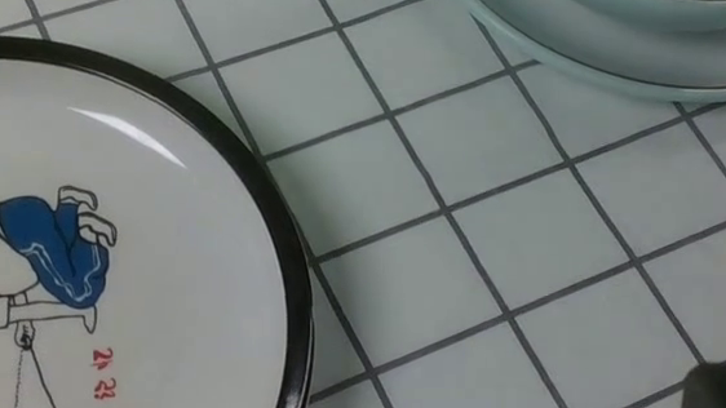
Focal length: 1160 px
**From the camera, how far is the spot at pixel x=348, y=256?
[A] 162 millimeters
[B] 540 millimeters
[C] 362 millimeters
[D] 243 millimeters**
[C] 362 millimeters

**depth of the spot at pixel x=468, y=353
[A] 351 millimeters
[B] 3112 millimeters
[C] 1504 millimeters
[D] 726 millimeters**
[A] 351 millimeters

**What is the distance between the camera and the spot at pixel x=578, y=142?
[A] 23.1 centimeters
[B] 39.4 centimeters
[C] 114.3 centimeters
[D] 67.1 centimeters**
[B] 39.4 centimeters

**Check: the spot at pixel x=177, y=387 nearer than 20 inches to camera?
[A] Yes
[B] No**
[A] Yes

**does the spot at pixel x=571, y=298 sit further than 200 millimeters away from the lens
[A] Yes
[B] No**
[A] Yes

